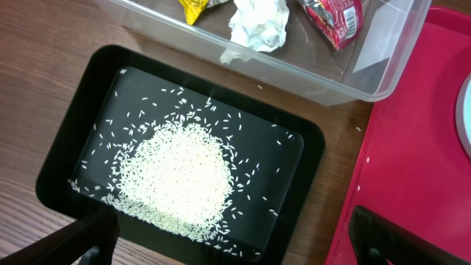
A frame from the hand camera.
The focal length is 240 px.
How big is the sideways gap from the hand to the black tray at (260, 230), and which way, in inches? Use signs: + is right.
1.2
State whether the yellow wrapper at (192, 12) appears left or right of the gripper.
left
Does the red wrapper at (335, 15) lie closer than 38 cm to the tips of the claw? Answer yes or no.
Yes
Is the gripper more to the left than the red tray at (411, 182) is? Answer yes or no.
Yes
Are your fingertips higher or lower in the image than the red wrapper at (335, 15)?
Lower
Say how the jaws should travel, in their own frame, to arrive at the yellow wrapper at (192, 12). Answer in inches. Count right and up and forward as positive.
(-2.0, 3.0, 9.9)
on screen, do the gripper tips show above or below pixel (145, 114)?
Below
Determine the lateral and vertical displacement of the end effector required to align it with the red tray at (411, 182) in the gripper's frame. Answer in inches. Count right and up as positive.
(8.5, -4.4)
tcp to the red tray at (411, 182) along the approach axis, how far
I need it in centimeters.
16.5
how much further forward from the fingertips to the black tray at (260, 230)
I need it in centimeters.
13.3
